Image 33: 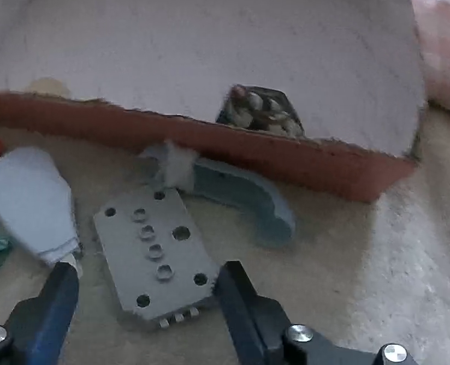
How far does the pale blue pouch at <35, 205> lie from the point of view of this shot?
0.132 m
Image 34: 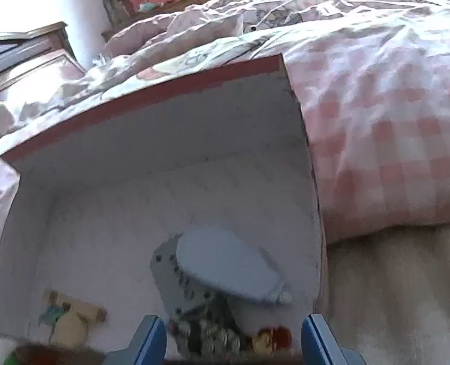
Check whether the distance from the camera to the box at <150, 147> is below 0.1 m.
no
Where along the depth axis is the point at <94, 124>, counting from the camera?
0.241 m
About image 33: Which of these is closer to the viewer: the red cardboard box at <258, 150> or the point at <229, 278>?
the point at <229, 278>
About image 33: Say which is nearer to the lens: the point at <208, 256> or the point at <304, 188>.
the point at <208, 256>
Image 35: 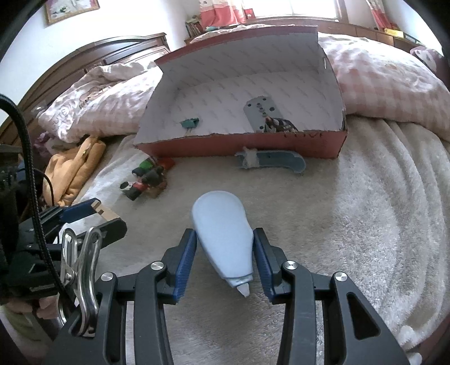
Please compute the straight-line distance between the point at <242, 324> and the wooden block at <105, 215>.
0.155 m
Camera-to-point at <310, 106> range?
0.194 m
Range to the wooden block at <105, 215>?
0.140 m
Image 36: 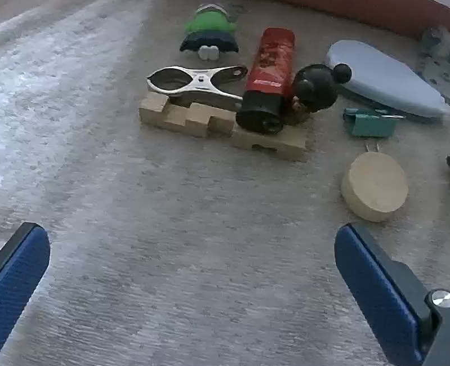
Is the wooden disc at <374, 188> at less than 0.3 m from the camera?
yes
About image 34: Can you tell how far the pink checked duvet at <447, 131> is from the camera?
0.197 m
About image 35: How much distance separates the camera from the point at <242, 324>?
0.094 m
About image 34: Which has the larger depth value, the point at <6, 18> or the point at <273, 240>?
the point at <6, 18>
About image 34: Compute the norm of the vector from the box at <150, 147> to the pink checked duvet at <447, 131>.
0.233 m
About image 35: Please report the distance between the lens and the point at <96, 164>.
0.364 m
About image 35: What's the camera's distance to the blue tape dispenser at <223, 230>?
0.115 m
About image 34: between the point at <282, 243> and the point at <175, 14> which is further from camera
the point at <175, 14>
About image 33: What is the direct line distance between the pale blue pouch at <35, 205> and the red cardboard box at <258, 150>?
0.101 m
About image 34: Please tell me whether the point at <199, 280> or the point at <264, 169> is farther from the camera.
the point at <264, 169>
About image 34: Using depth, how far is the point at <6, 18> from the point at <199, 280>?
1.934 m
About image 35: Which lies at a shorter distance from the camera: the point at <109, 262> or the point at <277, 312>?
the point at <277, 312>
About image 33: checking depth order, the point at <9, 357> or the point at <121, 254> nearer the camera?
the point at <9, 357>
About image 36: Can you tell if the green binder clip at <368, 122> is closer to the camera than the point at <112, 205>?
no
